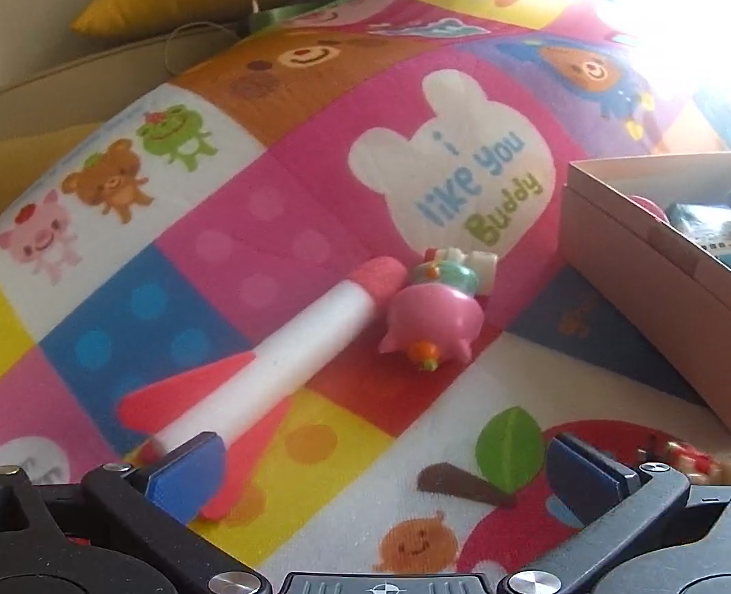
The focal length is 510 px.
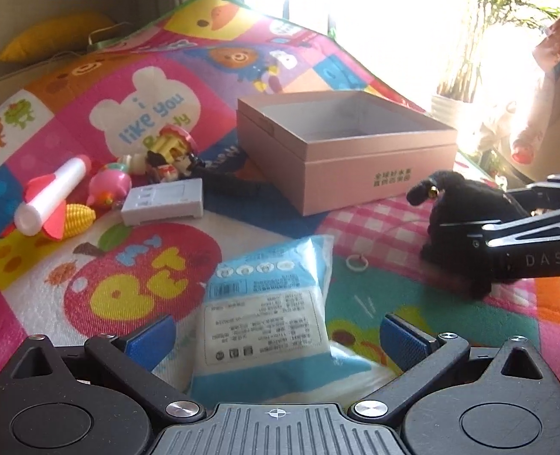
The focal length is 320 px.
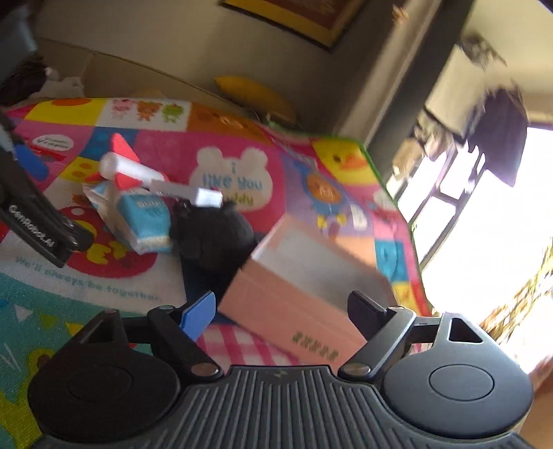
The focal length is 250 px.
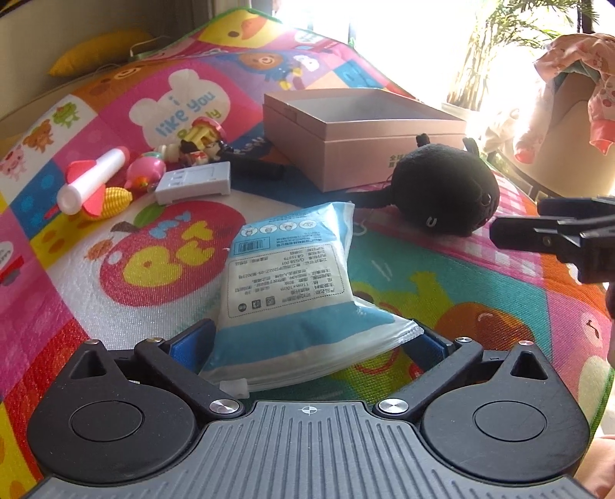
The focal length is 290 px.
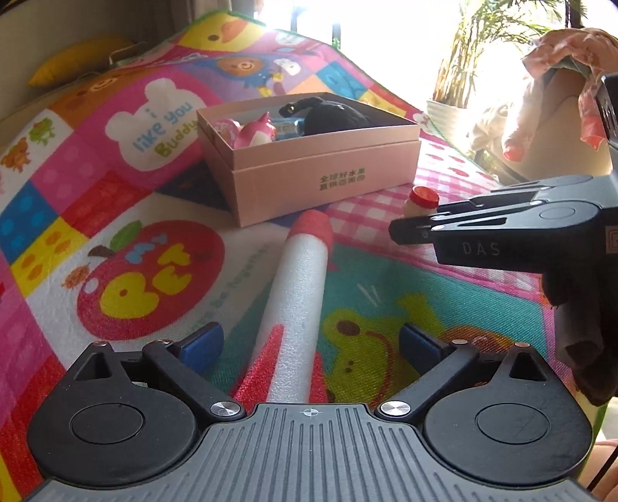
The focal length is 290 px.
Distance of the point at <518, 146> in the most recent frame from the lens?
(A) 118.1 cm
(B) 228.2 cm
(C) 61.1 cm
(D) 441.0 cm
C
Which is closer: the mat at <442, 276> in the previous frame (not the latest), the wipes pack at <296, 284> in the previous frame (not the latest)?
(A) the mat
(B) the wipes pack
B
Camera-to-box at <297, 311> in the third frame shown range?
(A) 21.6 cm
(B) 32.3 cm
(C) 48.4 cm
A
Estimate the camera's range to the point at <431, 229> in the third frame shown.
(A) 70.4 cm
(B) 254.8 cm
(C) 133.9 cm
B
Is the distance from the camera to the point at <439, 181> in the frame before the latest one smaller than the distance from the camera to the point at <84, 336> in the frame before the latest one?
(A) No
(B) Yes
A
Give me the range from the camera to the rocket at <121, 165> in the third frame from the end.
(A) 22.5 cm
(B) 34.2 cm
A
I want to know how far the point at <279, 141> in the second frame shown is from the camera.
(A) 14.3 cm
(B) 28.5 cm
B
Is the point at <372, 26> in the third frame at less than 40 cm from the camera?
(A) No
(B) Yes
A
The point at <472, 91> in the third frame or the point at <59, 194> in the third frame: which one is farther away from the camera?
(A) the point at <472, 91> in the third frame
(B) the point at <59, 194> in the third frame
A
